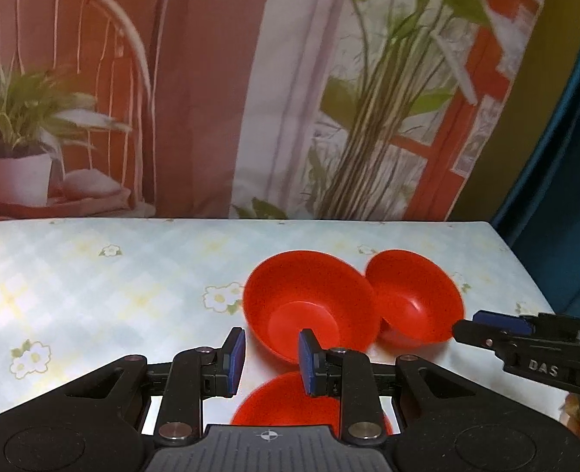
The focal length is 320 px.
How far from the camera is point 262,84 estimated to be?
33.9 centimetres

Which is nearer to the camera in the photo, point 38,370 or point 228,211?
point 38,370

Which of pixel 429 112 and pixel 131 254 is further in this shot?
pixel 429 112

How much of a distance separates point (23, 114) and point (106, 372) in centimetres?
39.1

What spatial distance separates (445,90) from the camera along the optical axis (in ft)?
1.199

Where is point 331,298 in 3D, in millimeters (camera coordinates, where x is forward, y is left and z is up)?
(294, -40, -58)

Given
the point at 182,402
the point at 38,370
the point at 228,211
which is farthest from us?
the point at 228,211

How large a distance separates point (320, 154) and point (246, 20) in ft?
0.657

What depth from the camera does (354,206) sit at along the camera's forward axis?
1.610 ft

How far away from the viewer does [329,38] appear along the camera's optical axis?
0.309m

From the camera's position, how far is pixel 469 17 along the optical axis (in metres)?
0.289

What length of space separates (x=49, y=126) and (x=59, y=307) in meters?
0.230

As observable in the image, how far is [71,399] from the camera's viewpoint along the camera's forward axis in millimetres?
55

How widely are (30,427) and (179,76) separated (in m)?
0.355

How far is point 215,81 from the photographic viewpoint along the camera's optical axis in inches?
12.79

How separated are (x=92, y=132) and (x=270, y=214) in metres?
0.280

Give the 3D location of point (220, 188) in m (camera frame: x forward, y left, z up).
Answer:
(0.432, 0.096, 0.067)

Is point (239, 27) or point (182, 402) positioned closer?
point (182, 402)

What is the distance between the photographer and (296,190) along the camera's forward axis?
0.456 m

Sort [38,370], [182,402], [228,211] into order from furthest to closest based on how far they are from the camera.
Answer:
[228,211] > [38,370] > [182,402]

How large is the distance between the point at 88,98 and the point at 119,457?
382 mm

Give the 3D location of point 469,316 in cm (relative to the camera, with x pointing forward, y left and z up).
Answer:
(34.2, -22.6, -9.6)

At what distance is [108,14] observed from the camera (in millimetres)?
233
